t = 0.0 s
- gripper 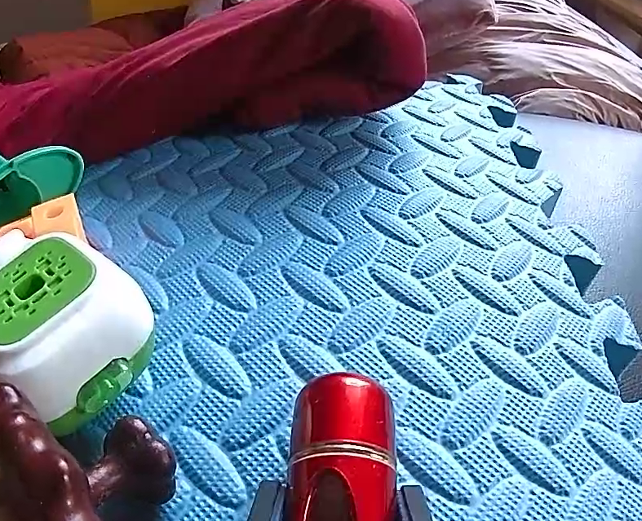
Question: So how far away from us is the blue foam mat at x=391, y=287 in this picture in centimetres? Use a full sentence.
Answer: Along the camera's viewing axis, the blue foam mat at x=391, y=287 is 17.8 cm out.

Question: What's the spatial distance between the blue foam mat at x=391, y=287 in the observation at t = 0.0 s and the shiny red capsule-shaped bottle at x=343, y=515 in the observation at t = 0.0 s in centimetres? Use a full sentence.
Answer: The straight-line distance between the blue foam mat at x=391, y=287 in the observation at t = 0.0 s and the shiny red capsule-shaped bottle at x=343, y=515 in the observation at t = 0.0 s is 9.5 cm.

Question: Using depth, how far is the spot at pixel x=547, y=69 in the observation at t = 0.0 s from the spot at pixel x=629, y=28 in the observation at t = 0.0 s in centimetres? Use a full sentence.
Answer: Taking depth into account, the spot at pixel x=547, y=69 in the observation at t = 0.0 s and the spot at pixel x=629, y=28 in the observation at t = 0.0 s are 54.0 cm apart.

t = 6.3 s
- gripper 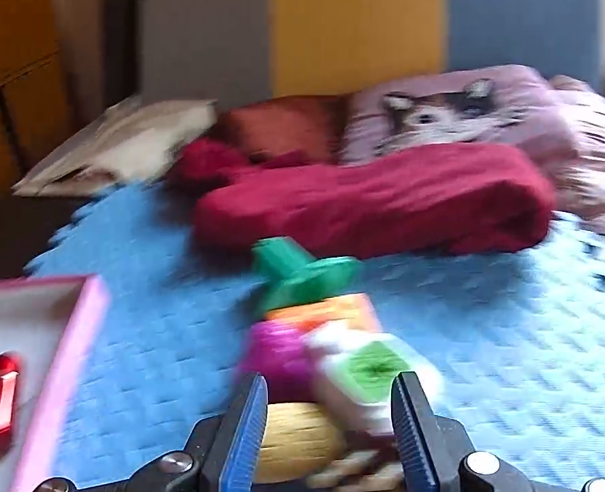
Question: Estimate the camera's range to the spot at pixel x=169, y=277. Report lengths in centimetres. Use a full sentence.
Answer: In camera coordinates, the spot at pixel x=169, y=277 has a depth of 34.8 cm.

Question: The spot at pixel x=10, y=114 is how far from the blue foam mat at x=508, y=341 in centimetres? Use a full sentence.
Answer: The segment joining the blue foam mat at x=508, y=341 and the spot at pixel x=10, y=114 has a length of 140.6 cm.

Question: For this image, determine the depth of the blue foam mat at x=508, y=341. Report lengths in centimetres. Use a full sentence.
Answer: The blue foam mat at x=508, y=341 sits 26.1 cm from the camera.

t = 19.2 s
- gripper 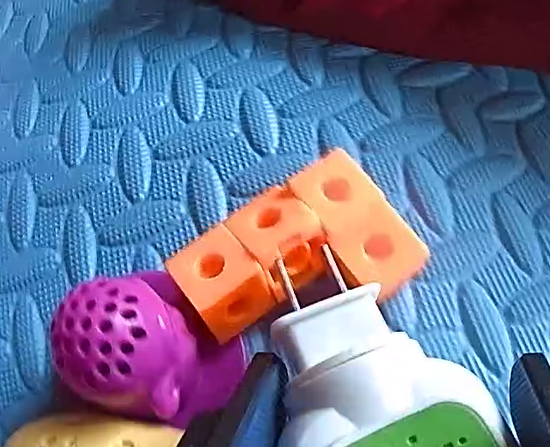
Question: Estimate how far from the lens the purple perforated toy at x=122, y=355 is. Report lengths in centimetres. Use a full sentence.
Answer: The z-distance from the camera to the purple perforated toy at x=122, y=355 is 10.8 cm.

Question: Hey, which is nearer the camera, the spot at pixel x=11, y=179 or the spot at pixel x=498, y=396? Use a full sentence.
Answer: Measured from the camera, the closer of the spot at pixel x=11, y=179 and the spot at pixel x=498, y=396 is the spot at pixel x=498, y=396.

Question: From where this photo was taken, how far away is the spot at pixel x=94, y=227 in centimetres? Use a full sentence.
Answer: The spot at pixel x=94, y=227 sits 17.2 cm from the camera.

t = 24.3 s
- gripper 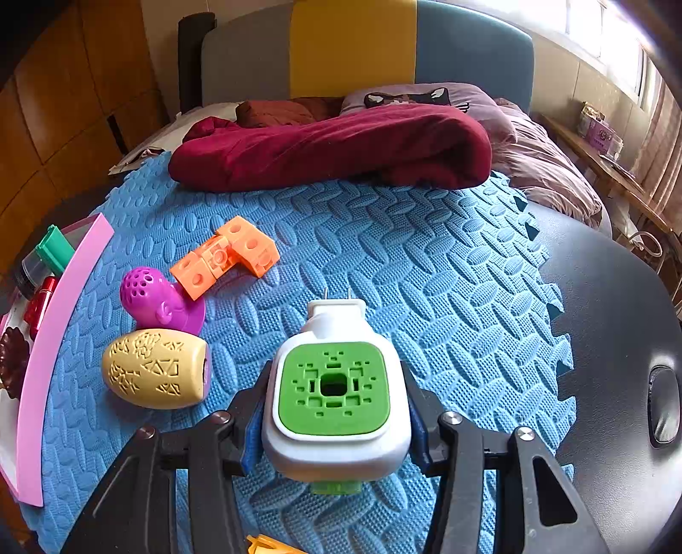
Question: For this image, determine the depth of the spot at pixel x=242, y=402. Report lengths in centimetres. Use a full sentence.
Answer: The camera is separated from the spot at pixel x=242, y=402 by 8.7 cm.

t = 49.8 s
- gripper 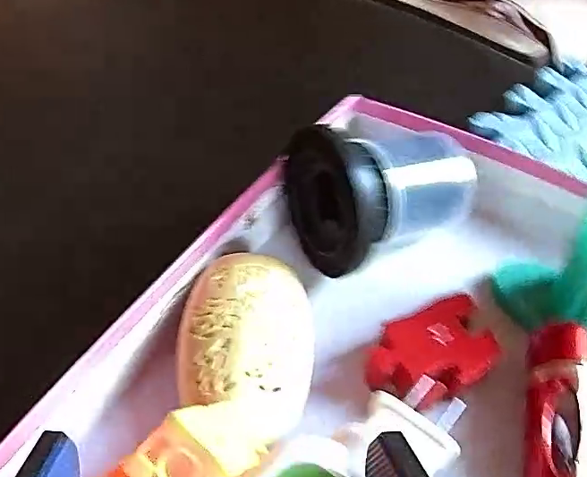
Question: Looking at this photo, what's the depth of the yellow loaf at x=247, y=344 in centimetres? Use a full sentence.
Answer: Seen from the camera, the yellow loaf at x=247, y=344 lies at a depth of 17.0 cm.

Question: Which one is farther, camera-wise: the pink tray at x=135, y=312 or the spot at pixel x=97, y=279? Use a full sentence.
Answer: For the pink tray at x=135, y=312 versus the spot at pixel x=97, y=279, the deeper object is the spot at pixel x=97, y=279.

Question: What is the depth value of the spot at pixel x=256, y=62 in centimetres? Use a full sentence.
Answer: The spot at pixel x=256, y=62 is at a depth of 40.2 cm.

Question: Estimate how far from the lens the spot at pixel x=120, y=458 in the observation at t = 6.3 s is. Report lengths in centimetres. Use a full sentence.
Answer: The camera's distance to the spot at pixel x=120, y=458 in the observation at t = 6.3 s comes out to 21.4 cm.

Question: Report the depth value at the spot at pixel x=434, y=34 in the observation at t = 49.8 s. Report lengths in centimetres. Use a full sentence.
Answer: From where the picture was taken, the spot at pixel x=434, y=34 in the observation at t = 49.8 s is about 43.8 cm away.

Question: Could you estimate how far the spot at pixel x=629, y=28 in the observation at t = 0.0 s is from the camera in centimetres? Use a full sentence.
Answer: The spot at pixel x=629, y=28 in the observation at t = 0.0 s sits 71.4 cm from the camera.

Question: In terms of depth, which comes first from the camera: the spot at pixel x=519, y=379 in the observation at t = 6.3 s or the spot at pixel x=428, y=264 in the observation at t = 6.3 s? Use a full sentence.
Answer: The spot at pixel x=519, y=379 in the observation at t = 6.3 s and the spot at pixel x=428, y=264 in the observation at t = 6.3 s differ in depth, and the closer of them is the spot at pixel x=519, y=379 in the observation at t = 6.3 s.

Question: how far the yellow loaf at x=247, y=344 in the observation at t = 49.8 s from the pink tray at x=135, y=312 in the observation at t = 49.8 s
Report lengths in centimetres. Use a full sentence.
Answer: Between the yellow loaf at x=247, y=344 in the observation at t = 49.8 s and the pink tray at x=135, y=312 in the observation at t = 49.8 s, the distance is 4.0 cm.

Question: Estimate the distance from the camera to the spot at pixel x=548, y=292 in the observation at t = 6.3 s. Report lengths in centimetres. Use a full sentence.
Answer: The camera's distance to the spot at pixel x=548, y=292 in the observation at t = 6.3 s comes out to 29.5 cm.

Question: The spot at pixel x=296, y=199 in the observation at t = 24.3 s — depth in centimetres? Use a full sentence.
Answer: The scene depth at the spot at pixel x=296, y=199 in the observation at t = 24.3 s is 21.0 cm.

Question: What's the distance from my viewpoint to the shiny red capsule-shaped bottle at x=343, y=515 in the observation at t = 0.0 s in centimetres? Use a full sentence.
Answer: The z-distance from the camera to the shiny red capsule-shaped bottle at x=343, y=515 in the observation at t = 0.0 s is 9.6 cm.

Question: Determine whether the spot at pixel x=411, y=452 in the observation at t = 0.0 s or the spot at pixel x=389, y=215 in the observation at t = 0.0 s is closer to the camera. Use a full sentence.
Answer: Between the spot at pixel x=389, y=215 in the observation at t = 0.0 s and the spot at pixel x=411, y=452 in the observation at t = 0.0 s, the nearer to the camera turns out to be the spot at pixel x=411, y=452 in the observation at t = 0.0 s.

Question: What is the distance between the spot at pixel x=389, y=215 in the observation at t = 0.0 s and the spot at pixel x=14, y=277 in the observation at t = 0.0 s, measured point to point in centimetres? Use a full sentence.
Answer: The segment joining the spot at pixel x=389, y=215 in the observation at t = 0.0 s and the spot at pixel x=14, y=277 in the observation at t = 0.0 s has a length of 14.6 cm.

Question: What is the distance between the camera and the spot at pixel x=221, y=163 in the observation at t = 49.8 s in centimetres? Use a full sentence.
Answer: The z-distance from the camera to the spot at pixel x=221, y=163 in the observation at t = 49.8 s is 30.9 cm.

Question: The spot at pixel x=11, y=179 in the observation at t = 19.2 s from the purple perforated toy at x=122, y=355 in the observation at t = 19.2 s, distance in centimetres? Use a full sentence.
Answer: The 3D distance between the spot at pixel x=11, y=179 in the observation at t = 19.2 s and the purple perforated toy at x=122, y=355 in the observation at t = 19.2 s comes to 11.2 cm.

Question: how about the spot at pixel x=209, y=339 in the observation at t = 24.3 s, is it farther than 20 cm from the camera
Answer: no

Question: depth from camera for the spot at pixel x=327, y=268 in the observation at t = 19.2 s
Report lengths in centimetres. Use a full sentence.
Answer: The spot at pixel x=327, y=268 in the observation at t = 19.2 s has a depth from the camera of 14.5 cm.

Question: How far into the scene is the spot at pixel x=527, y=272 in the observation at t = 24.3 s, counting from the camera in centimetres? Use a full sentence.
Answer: The spot at pixel x=527, y=272 in the observation at t = 24.3 s sits 16.3 cm from the camera.

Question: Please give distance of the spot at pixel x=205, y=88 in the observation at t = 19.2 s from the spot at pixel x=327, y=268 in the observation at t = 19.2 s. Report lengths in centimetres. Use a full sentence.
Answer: A string stretched from the spot at pixel x=205, y=88 in the observation at t = 19.2 s to the spot at pixel x=327, y=268 in the observation at t = 19.2 s would measure 9.1 cm.

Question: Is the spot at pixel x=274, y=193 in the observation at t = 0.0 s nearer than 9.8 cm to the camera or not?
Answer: no

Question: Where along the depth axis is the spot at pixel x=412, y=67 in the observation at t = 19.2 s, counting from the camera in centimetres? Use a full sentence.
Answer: The spot at pixel x=412, y=67 in the observation at t = 19.2 s lies at roughly 19.3 cm from the camera.

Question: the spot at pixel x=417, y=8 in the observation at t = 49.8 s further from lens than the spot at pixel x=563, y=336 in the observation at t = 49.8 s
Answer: yes

